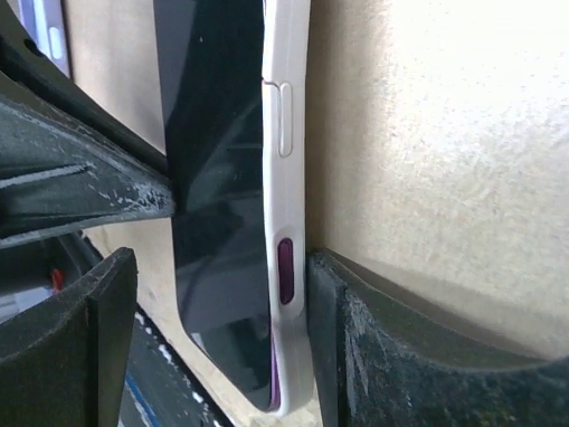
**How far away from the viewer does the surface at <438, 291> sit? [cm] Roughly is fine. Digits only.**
12

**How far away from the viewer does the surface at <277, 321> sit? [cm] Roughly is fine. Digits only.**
14

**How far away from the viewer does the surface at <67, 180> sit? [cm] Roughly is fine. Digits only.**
17

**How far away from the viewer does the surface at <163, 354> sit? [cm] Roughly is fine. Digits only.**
27

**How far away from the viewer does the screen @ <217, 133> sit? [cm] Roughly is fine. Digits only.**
15

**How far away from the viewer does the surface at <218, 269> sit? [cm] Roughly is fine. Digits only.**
17

